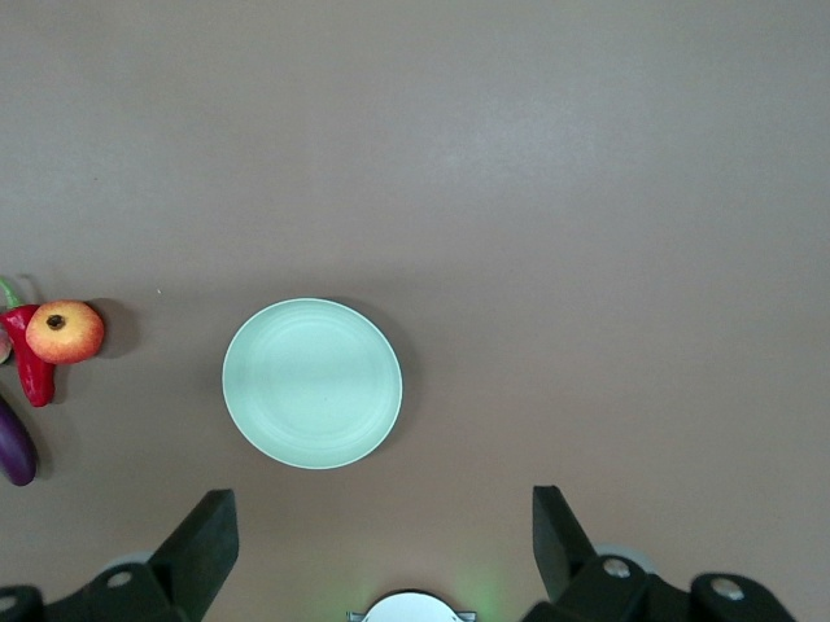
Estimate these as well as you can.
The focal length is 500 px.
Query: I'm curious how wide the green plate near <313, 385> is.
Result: 0.222m.
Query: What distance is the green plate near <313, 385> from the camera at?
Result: 0.641m.
